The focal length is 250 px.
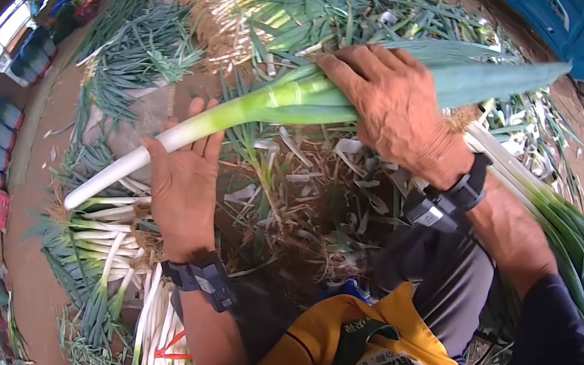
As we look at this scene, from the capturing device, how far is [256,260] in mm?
815

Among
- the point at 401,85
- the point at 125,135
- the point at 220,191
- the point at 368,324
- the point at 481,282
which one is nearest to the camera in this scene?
the point at 401,85

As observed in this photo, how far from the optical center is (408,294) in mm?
433

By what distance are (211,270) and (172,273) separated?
74 mm

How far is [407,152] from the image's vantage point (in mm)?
212

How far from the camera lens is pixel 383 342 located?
0.366 meters

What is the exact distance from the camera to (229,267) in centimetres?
81.6

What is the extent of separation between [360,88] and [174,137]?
19.8cm

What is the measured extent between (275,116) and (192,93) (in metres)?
1.078

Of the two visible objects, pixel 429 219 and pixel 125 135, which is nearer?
pixel 429 219

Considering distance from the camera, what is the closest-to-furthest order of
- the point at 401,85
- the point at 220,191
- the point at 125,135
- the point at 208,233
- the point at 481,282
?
the point at 401,85 → the point at 208,233 → the point at 481,282 → the point at 220,191 → the point at 125,135

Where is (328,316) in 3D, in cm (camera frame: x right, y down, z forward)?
(7.0, 27.5, 44.9)

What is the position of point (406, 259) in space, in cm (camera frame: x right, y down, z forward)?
(29.3, 20.3, 57.3)

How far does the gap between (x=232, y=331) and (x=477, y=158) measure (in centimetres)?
35.8

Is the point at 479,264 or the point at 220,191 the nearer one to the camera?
the point at 479,264

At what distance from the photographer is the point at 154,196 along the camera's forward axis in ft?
0.783

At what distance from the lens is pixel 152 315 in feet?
1.782

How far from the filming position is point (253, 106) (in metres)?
0.238

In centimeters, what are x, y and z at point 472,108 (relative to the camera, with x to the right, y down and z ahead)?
(49.9, -20.3, 53.3)

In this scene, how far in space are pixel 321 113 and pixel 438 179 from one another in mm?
133

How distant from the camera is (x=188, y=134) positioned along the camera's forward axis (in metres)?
0.247

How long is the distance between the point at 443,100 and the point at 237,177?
816 mm

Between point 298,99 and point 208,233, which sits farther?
point 208,233
